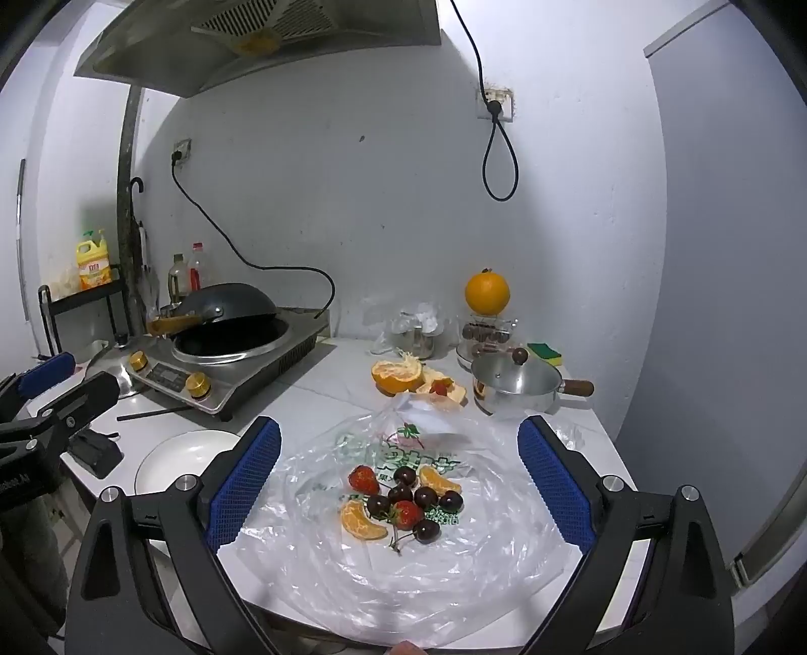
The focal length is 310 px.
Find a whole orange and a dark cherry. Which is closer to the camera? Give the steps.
Whole orange: at (485, 289), depth ≈ 60.0 cm
Dark cherry: at (452, 501), depth ≈ 31.2 cm
Compare the depths: 31.2 < 60.0
Closer to the camera: dark cherry
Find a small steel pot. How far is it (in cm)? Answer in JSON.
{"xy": [514, 378], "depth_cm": 50.7}
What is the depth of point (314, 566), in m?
0.237
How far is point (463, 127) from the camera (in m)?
0.630
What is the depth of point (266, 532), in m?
0.267
